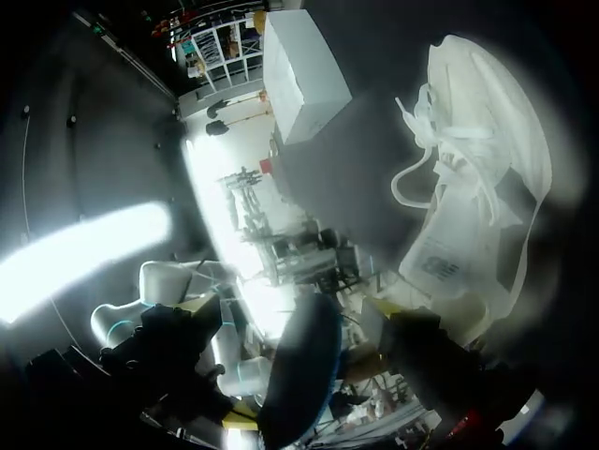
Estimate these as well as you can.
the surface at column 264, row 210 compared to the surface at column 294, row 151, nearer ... the surface at column 294, row 151
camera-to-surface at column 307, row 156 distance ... 2.7 ft
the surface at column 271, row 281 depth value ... 6.6 ft
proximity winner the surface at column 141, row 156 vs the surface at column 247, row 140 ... the surface at column 141, row 156
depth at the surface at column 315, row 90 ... 1.0 ft
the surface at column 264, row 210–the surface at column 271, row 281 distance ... 8.1 ft
